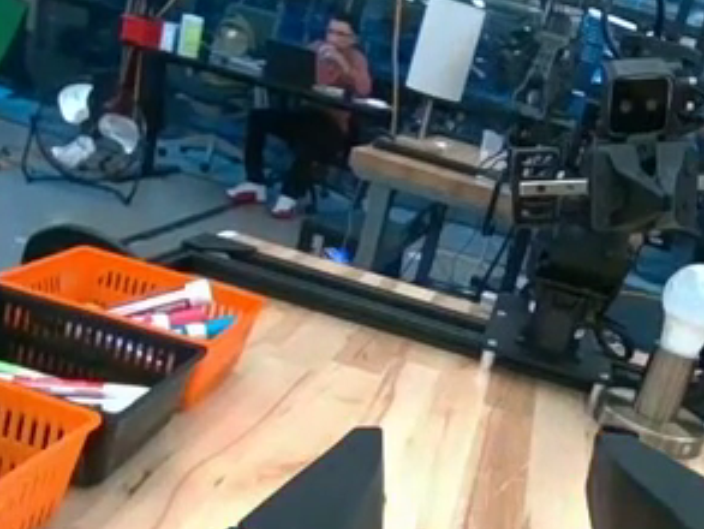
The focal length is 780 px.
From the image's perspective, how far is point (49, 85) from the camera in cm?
442.2

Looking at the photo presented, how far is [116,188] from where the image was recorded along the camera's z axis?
4303mm

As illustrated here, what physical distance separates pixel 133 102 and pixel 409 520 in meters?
4.00

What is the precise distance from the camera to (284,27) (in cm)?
392.7

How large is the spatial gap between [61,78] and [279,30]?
1303 millimetres

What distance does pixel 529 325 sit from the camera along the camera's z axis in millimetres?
741

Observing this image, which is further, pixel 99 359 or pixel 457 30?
pixel 457 30

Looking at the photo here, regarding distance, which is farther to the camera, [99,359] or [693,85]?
[693,85]

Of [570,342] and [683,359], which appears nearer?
[683,359]

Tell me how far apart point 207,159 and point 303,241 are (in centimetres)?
182.3

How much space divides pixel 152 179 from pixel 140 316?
4.12 m

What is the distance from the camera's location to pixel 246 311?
0.58 meters

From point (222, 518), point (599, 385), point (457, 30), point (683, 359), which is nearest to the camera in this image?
point (222, 518)

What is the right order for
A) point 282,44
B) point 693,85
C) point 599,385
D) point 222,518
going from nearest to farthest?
point 222,518, point 693,85, point 599,385, point 282,44

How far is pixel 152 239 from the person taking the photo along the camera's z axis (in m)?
3.65

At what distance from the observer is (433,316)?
794 mm

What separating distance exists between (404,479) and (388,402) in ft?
0.36

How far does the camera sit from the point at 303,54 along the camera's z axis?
3544mm

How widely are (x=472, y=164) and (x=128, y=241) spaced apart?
2.03 metres

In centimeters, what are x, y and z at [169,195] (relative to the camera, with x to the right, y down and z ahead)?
(-97.4, -36.1, 435.4)

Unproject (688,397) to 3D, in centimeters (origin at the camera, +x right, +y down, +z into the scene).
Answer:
(30.3, 12.0, 67.0)

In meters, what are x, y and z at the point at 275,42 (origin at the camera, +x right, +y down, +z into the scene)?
(-0.337, -0.999, 3.664)

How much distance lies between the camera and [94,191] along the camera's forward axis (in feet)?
13.90
